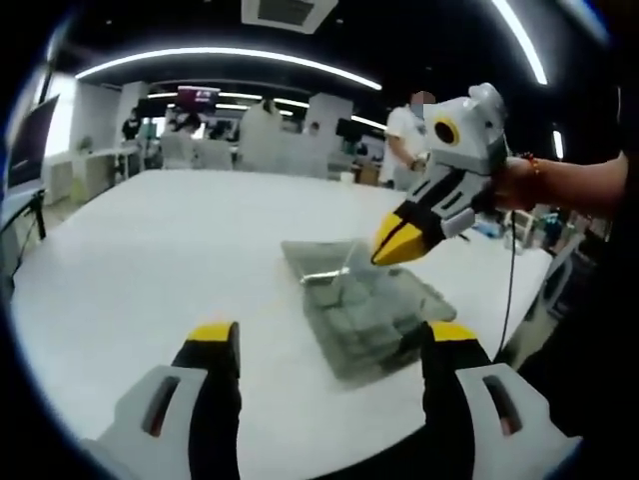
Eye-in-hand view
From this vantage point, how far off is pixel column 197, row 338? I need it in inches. Maybe 3.0 inches.
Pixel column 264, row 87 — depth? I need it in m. 3.662 meters or so.
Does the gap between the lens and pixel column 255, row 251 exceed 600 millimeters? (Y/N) N
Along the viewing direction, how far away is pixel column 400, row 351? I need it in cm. It's roughly 18.8 centimeters from the lens.
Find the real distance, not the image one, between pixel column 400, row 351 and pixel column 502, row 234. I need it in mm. The distance is about 1140 millimeters.
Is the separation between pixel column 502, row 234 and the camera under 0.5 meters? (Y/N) N
